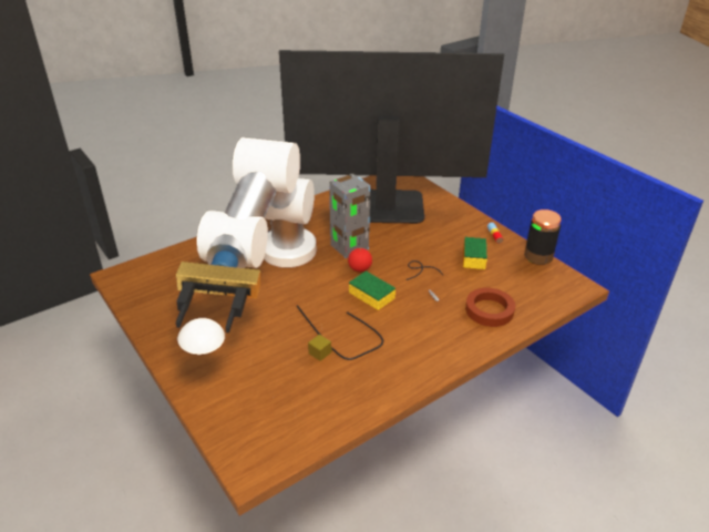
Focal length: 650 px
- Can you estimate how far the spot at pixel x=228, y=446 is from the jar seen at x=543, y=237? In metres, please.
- 0.89 metres
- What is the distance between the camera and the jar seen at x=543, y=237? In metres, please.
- 1.58 metres
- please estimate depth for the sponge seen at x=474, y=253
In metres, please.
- 1.61 metres
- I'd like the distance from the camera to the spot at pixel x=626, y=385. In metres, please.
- 1.99 metres
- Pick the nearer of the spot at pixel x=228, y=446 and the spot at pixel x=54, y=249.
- the spot at pixel x=228, y=446
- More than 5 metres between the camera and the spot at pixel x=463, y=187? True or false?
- false
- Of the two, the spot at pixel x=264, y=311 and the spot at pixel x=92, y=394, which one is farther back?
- the spot at pixel x=92, y=394
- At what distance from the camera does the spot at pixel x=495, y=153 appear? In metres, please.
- 2.11 metres
